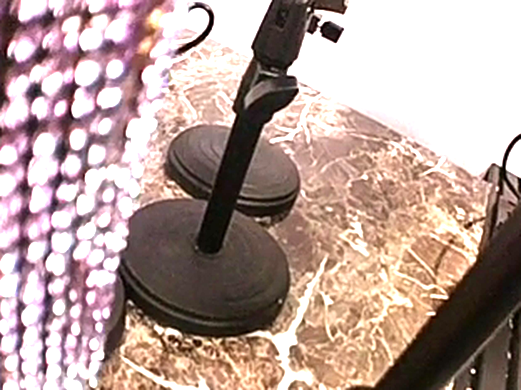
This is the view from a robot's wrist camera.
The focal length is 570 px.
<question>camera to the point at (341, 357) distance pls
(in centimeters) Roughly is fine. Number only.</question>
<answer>34</answer>
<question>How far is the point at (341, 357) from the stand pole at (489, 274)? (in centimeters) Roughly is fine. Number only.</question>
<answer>27</answer>
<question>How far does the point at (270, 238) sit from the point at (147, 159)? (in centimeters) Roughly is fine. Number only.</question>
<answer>13</answer>
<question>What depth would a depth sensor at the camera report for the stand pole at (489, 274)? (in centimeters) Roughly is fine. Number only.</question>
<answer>8</answer>
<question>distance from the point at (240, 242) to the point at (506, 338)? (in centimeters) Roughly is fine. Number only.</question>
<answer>22</answer>
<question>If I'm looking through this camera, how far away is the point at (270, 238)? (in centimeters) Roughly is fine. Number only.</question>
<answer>39</answer>
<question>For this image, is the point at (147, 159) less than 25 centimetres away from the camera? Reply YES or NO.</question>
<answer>NO.</answer>
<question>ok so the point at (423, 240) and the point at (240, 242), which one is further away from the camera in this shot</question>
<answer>point at (423, 240)</answer>
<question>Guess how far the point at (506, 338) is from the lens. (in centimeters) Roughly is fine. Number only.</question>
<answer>41</answer>
